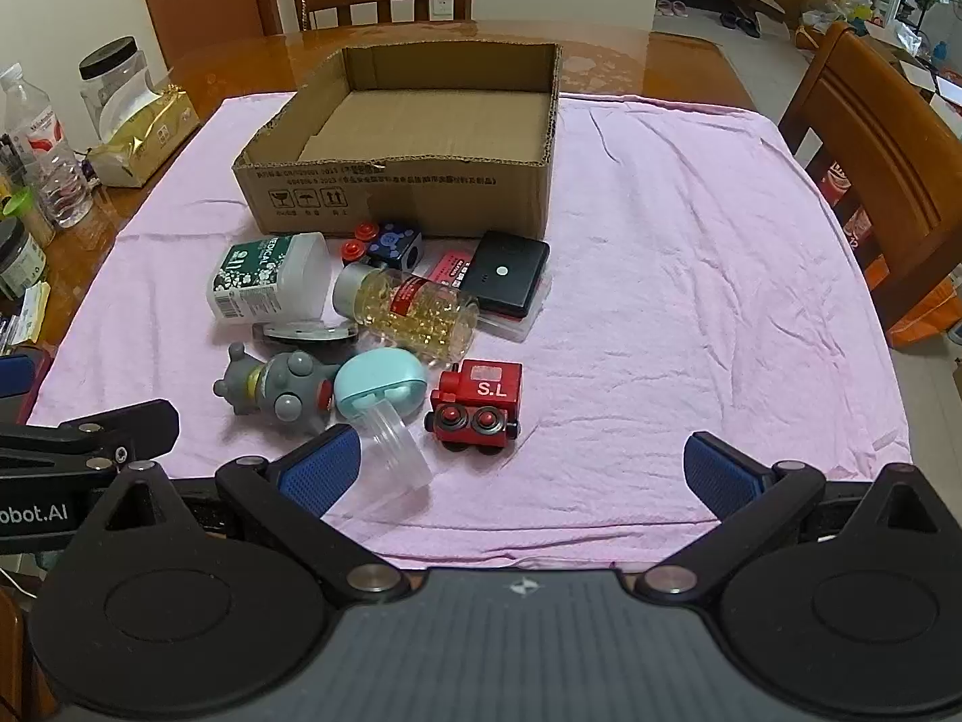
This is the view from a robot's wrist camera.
- Which side of the white medical bottle at <269, 277> is the inner side, facing the red toy train, in the image, left or right?
- Right.
- Which direction, left or right, is a sideways-moving arm going if it passes over the white medical bottle at <269, 277> before the red toy train?
- Right.
- To drag the pink cloth at <710, 292> away from the centre of the photo, which way should it be pulled, right or left?
- Right.
